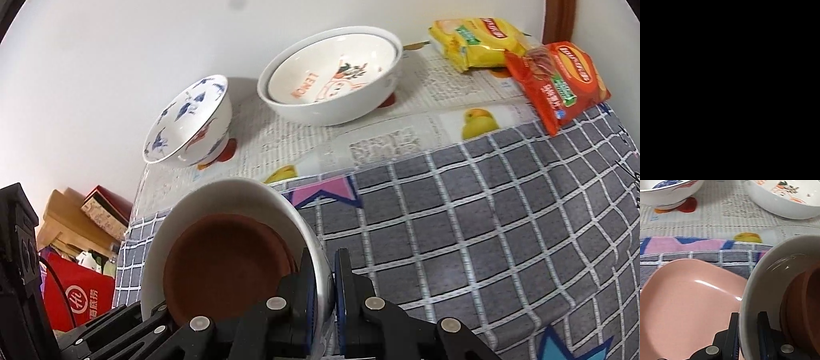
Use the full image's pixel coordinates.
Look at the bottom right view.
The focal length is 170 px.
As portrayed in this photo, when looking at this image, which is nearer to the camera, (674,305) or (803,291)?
(803,291)

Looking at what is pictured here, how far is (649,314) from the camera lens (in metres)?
0.174

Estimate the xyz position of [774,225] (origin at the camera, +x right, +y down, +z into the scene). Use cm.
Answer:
(7.9, -8.1, 28.9)

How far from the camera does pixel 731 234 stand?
0.268 metres

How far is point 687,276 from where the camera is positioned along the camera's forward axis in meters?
0.199

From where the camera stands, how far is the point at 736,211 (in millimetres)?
296

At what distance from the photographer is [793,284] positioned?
0.095 metres

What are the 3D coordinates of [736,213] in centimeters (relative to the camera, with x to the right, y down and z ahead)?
(1.0, -10.3, 29.4)

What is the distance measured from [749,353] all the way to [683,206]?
28.8 centimetres

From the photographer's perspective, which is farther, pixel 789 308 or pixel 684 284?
pixel 684 284

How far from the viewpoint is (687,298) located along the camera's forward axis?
19.4cm

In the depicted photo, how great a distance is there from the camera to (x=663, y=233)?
25.6 centimetres

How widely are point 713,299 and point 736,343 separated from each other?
0.118m

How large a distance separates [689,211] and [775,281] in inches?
9.16

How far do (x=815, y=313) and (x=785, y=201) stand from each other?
18.5 cm

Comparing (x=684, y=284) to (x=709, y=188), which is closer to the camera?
(x=684, y=284)

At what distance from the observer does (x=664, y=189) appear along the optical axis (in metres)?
0.199
